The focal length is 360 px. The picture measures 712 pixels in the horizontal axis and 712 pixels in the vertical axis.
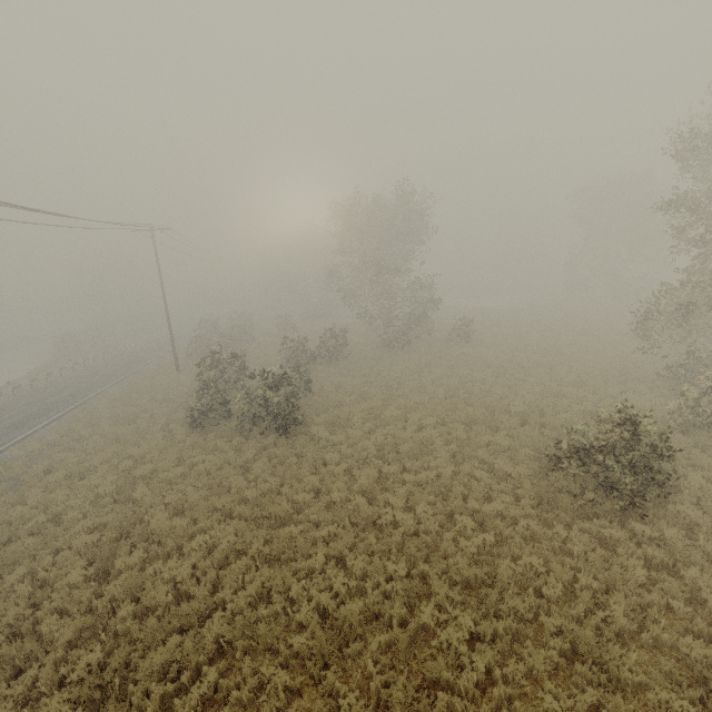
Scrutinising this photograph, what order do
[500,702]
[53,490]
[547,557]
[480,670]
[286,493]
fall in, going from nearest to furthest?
[500,702]
[480,670]
[547,557]
[286,493]
[53,490]

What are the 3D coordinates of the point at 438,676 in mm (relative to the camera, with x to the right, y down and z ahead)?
(1469, 5688, 6309)

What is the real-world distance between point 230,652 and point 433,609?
168 inches

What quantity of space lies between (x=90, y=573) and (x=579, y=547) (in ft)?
40.5

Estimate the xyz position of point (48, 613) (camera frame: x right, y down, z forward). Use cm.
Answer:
(-724, 606, 838)

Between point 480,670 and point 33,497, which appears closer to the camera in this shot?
point 480,670

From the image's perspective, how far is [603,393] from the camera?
57.0 ft

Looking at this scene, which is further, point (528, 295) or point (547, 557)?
point (528, 295)

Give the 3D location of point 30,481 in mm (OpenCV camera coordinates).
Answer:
(-13190, 5073, 14430)

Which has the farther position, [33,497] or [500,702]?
[33,497]

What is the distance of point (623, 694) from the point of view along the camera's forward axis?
5.96 metres

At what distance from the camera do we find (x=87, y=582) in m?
9.28

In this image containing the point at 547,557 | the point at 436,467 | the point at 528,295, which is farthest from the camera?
the point at 528,295

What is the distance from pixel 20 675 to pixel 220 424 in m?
11.3

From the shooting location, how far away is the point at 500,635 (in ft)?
22.8

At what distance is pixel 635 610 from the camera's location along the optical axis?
282 inches

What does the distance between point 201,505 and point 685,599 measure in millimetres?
12567

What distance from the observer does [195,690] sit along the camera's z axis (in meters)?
6.34

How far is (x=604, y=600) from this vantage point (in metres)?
7.13
